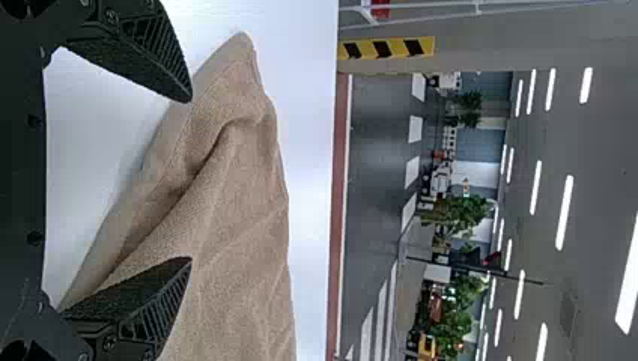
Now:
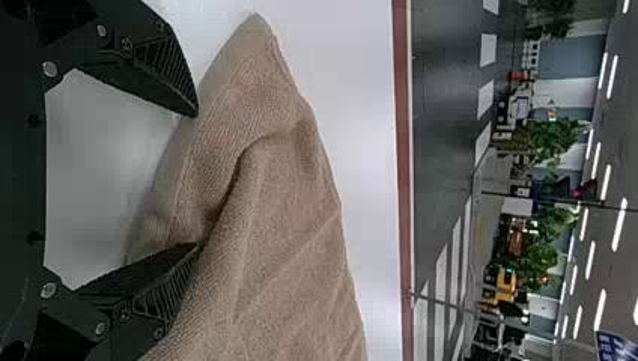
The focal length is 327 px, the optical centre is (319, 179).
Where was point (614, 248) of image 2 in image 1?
[516, 317]
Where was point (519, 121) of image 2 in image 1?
[440, 194]
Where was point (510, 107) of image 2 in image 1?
[433, 181]
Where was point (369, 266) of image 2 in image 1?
[300, 306]
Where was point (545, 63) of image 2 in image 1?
[460, 147]
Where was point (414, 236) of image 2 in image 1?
[342, 297]
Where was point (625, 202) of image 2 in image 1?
[523, 273]
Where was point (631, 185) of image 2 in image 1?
[527, 258]
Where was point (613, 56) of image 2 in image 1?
[510, 148]
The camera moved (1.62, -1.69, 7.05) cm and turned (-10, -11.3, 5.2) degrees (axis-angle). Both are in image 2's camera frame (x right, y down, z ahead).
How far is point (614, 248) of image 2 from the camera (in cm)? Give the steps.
Match in image 1: (516, 317)
Lens distortion: small
With the camera's turn undone = (516, 317) rotated by (10, 11.3, -5.2) degrees = (613, 247)
Shift in x = 613 - 614 = -1 px, too small to triangulate
Depth by eye ≈ 710.5 cm
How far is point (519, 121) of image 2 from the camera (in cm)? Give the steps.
Match in image 1: (440, 194)
Lens distortion: small
With the camera's turn undone = (440, 194) rotated by (10, 11.3, -5.2) degrees = (520, 120)
Shift in x = 520 - 519 = 1 px, too small to triangulate
Depth by eye ≈ 861.6 cm
